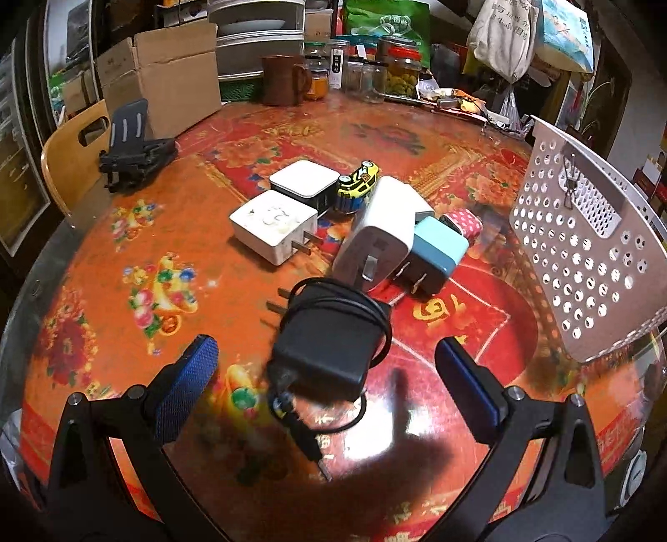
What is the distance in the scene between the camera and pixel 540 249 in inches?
7.46

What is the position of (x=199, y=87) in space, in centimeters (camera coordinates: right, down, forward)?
(-23.5, -32.8, 34.8)

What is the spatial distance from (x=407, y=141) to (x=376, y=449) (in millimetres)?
435

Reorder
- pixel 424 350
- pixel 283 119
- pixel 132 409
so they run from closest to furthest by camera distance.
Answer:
pixel 132 409, pixel 424 350, pixel 283 119

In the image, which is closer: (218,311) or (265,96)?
(218,311)

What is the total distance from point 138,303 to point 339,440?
7.17 inches

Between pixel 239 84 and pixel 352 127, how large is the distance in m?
0.341

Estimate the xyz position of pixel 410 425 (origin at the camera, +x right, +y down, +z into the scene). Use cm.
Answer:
(5.0, 9.6, 12.6)

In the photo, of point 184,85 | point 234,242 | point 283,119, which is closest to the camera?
point 234,242

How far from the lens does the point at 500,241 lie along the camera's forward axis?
237mm

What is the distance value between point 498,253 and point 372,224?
0.581ft

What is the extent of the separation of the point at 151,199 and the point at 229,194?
0.110 meters

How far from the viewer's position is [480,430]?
0.199 ft

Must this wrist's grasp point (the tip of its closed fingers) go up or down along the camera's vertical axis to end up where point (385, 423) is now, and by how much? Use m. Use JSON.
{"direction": "down", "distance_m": 0.058}

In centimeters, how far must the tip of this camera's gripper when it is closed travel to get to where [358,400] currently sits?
5.0

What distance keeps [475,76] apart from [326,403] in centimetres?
147.0

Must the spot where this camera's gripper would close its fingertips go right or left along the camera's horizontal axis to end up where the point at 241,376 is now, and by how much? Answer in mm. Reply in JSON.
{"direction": "left", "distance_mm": 52}

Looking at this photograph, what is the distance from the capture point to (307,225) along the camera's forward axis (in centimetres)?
19.8

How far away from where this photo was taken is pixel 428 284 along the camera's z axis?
0.571 ft

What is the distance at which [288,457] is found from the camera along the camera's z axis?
112mm

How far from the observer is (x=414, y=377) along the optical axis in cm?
14.6

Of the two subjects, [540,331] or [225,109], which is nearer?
[540,331]

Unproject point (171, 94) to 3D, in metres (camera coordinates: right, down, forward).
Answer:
(-0.253, -0.278, 0.291)

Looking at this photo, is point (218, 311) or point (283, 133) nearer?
point (218, 311)

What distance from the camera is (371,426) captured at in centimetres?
12.6

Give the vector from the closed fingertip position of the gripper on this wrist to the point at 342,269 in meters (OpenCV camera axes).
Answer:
(0.010, -0.032, 0.037)

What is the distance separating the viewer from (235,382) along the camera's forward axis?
13.9cm
